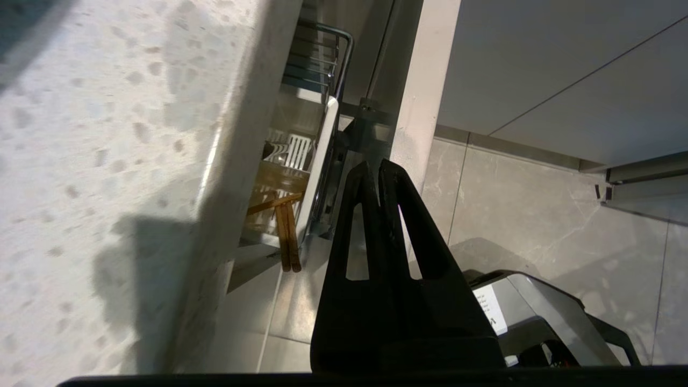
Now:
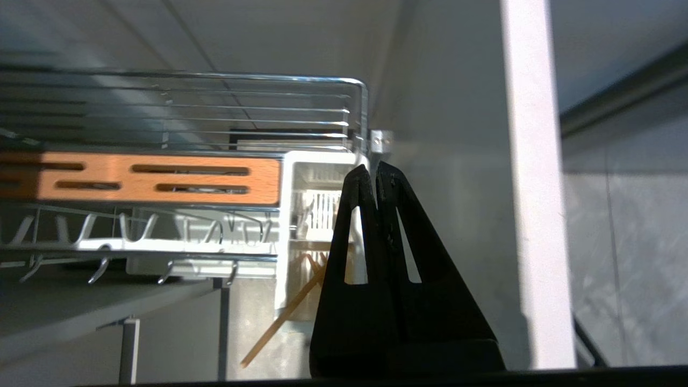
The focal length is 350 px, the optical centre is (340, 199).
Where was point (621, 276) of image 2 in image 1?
[661, 319]
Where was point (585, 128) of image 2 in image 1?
[679, 175]
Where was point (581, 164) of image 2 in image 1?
[651, 208]
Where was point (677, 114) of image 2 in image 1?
out of view
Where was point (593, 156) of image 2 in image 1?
[670, 202]
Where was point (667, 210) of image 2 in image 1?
out of view
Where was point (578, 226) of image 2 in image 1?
[631, 264]
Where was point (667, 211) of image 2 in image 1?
out of view
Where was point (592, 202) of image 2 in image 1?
[649, 245]
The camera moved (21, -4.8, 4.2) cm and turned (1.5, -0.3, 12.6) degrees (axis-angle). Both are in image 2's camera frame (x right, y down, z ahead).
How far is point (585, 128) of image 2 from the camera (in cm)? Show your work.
In image 1: (679, 175)
Lens distortion: too large to triangulate
Estimated depth ~ 69.2 cm
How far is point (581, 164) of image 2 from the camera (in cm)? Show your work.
In image 1: (651, 208)
Lens distortion: too large to triangulate
Estimated depth ~ 84.9 cm
